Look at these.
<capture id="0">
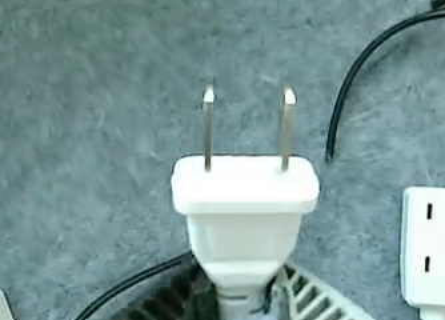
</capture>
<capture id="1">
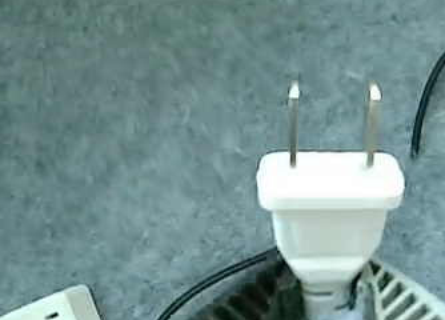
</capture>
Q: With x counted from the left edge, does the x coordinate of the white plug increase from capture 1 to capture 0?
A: no
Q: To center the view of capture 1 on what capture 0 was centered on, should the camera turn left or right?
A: right
